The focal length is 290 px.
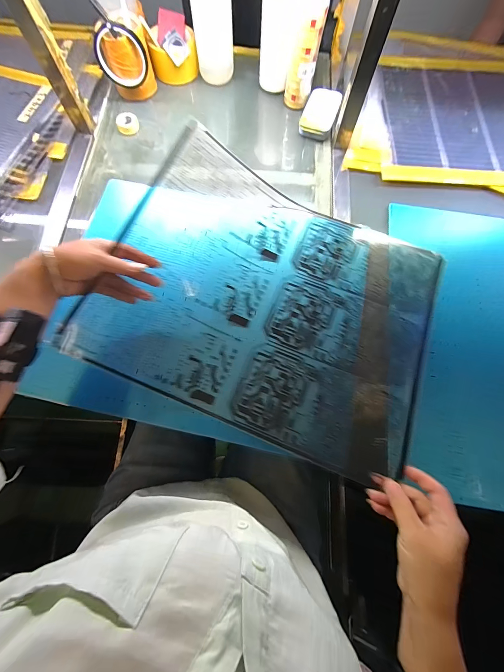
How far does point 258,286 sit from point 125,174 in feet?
1.139

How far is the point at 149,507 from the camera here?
0.387m

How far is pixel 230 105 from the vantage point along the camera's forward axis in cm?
67.0

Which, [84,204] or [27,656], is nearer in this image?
[27,656]

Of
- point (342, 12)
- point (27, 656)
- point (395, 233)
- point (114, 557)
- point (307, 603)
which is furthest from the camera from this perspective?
point (342, 12)

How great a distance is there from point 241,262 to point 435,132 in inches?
19.12

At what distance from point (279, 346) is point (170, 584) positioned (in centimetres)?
31.0

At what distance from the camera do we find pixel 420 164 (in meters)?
0.560

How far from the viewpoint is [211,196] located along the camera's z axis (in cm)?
47.4

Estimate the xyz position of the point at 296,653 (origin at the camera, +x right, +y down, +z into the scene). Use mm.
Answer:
(29, 209, 191)

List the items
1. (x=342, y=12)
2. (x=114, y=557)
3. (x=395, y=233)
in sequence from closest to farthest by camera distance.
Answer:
(x=114, y=557) < (x=395, y=233) < (x=342, y=12)

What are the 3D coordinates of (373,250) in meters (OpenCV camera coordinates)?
(0.210, -0.149, 0.504)

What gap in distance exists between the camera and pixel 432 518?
32.6cm

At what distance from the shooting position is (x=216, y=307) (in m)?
0.454

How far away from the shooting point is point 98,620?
16.2 cm

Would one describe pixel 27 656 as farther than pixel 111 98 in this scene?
No

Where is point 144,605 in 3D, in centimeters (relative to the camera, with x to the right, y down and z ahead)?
(-6.5, 16.2, 17.6)

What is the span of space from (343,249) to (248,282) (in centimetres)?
17.6

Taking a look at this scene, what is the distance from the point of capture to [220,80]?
0.623m

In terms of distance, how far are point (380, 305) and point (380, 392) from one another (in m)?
0.143

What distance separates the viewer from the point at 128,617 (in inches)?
6.59

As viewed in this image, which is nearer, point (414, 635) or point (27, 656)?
point (27, 656)

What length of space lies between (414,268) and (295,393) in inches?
11.66
